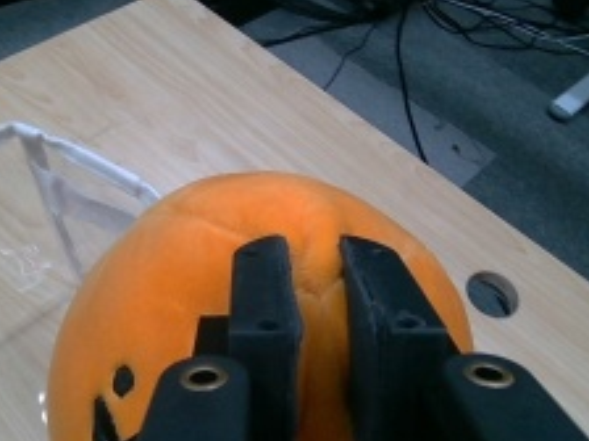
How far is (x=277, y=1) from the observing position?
180.9 centimetres

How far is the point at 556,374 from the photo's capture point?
49.3 centimetres

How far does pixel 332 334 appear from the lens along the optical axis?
0.098 m

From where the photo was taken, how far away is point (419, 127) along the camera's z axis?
1606 mm

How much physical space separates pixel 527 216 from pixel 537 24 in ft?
2.793

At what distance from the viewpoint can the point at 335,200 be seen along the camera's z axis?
0.472 ft

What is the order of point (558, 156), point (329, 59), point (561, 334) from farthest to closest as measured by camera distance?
point (329, 59)
point (558, 156)
point (561, 334)

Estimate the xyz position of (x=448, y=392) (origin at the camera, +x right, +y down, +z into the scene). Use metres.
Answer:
(0.018, 0.021, 0.069)

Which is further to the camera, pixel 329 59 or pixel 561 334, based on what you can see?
pixel 329 59

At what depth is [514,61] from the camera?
184.6cm

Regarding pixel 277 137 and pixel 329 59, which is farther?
pixel 329 59

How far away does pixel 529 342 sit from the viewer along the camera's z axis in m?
0.507

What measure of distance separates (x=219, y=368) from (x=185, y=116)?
0.563 metres

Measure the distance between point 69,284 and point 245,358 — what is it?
439 mm

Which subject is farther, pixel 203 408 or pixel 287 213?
pixel 287 213

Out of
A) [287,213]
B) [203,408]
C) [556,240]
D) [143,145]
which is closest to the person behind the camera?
[203,408]

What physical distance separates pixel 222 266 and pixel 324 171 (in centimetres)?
47.6

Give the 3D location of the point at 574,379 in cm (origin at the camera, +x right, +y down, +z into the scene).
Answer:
(23.7, 13.6, 49.3)

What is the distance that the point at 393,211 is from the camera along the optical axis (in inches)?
22.50

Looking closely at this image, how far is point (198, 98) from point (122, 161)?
0.121 meters

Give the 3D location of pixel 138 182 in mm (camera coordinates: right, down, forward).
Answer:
(-81, -20, 293)

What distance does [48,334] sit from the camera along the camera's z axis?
44.3 centimetres

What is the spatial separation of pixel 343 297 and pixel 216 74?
1.927 feet
